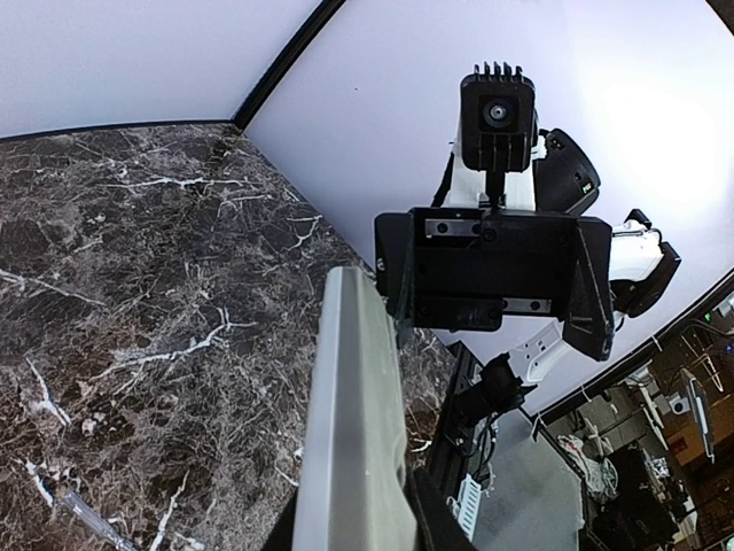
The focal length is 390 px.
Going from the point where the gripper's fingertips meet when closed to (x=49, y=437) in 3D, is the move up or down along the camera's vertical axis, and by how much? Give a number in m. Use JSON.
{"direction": "down", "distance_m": 0.077}

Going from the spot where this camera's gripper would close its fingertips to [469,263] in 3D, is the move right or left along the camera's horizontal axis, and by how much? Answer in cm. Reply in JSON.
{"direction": "right", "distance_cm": 6.0}

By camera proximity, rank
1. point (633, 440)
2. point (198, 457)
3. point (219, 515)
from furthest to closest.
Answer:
1. point (633, 440)
2. point (198, 457)
3. point (219, 515)

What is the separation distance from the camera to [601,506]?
8.443ft

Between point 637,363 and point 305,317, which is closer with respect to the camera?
point 305,317

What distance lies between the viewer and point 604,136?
62.2cm

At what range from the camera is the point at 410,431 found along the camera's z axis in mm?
552

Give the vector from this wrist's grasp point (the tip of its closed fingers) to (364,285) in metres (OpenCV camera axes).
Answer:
(0.000, -0.051, 0.041)

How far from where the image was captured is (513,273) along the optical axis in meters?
0.21

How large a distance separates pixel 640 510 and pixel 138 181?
3.89 m

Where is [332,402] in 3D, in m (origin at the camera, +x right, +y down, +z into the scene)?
(-0.005, 0.027, 0.081)

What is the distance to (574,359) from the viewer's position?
78.8 cm

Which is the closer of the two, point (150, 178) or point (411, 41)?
point (150, 178)

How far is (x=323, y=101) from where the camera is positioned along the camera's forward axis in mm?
802

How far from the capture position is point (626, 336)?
72.1cm

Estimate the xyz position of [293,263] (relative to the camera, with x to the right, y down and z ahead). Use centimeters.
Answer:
(-10.4, -2.2, 63.0)

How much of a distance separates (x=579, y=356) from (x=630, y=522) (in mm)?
3125

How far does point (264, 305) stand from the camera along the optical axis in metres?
0.52

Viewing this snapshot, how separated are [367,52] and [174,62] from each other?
0.39 metres

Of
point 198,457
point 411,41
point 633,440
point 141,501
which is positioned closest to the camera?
point 141,501

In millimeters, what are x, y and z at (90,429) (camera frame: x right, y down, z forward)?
(-228, 130, 264)

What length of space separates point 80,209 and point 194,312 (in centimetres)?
19.4

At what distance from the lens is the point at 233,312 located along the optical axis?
47.3 centimetres

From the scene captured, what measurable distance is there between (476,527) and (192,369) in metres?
0.47

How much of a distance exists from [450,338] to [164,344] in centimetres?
64.2

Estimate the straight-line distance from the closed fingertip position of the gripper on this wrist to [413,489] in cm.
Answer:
1.9

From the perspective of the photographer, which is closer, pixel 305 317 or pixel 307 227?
pixel 305 317
